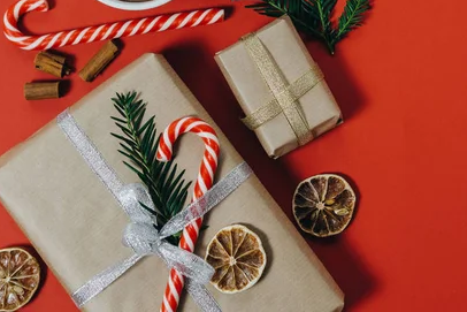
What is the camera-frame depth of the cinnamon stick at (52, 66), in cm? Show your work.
Edges: (35, 56), (71, 71)
Actual size parallel to the image plane ≈ 2.7 cm
Size in the image = √((71 - 35)² + (71 - 56)²) = 39 px
Focal length ≈ 850 px
Distance = focal length × actual size / size in the image = 850 × 2.7 / 39 = 58.8 cm
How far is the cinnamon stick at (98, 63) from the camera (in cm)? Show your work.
Edges: (116, 44), (82, 80)
Actual size parallel to the image plane ≈ 3.4 cm
Size in the image = √((116 - 82)² + (80 - 44)²) = 50 px
Distance = focal length × actual size / size in the image = 850 × 3.4 / 50 = 57.8 cm
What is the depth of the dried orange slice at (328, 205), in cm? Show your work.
Edges: (292, 205), (356, 205)
Actual size parallel to the image plane ≈ 4.5 cm
Size in the image = 356 - 292 = 64 px
Distance = focal length × actual size / size in the image = 850 × 4.5 / 64 = 59.8 cm
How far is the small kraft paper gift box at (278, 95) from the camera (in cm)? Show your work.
Edges: (249, 33), (307, 143)
Actual size parallel to the image plane ≈ 8.1 cm
Size in the image = √((307 - 249)² + (143 - 33)²) = 124 px
Distance = focal length × actual size / size in the image = 850 × 8.1 / 124 = 55.5 cm
